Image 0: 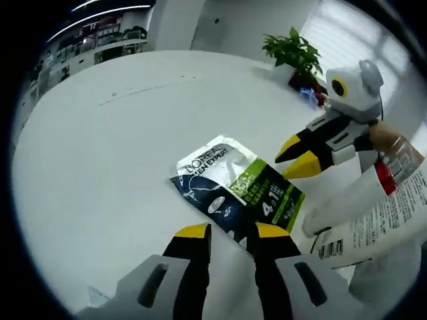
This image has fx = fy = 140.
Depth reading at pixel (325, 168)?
0.139 metres.
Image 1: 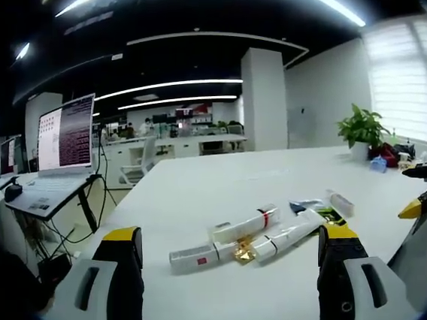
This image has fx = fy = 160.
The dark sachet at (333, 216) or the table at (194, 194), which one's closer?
The dark sachet.
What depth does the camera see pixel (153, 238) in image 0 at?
0.105 metres.
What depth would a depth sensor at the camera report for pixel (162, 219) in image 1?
0.390 metres.
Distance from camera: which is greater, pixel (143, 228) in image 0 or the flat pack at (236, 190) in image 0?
The flat pack at (236, 190) in image 0.
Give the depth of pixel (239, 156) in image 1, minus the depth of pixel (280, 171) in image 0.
0.900 metres.
